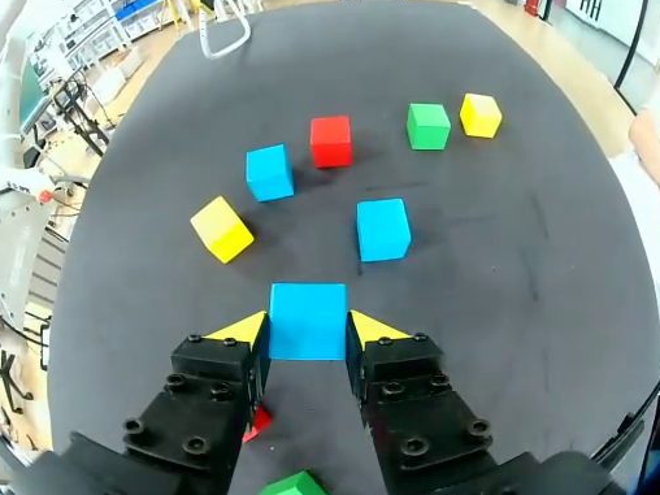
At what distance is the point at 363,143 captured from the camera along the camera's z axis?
22.9cm

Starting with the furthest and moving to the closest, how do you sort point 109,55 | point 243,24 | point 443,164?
point 109,55 > point 243,24 > point 443,164

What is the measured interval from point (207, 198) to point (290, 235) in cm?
8.8

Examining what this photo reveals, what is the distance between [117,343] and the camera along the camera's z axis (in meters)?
0.17

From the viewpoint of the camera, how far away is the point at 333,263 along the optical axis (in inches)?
7.44

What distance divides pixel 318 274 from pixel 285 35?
1.267 feet

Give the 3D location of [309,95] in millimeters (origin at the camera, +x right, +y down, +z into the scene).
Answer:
(-21, -163, 262)

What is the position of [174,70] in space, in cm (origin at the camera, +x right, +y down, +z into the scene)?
(-26.2, -29.2, 33.7)

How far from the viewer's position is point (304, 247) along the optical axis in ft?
0.64

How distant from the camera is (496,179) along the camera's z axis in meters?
0.20

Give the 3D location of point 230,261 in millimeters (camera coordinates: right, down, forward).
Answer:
(-74, 12, 196)

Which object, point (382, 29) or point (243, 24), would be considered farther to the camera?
point (243, 24)

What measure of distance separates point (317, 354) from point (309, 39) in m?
0.41

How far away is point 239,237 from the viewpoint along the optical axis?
0.19 m

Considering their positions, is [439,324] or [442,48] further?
[442,48]

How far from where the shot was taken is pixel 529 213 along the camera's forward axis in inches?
7.34

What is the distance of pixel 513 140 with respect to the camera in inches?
8.50

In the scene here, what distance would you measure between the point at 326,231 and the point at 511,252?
0.470 feet

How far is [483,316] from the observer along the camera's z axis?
163mm

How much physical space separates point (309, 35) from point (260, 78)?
13.3 cm

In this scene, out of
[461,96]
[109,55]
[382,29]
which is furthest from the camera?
[109,55]

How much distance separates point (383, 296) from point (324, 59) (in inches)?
11.76

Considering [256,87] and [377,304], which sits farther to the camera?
[256,87]
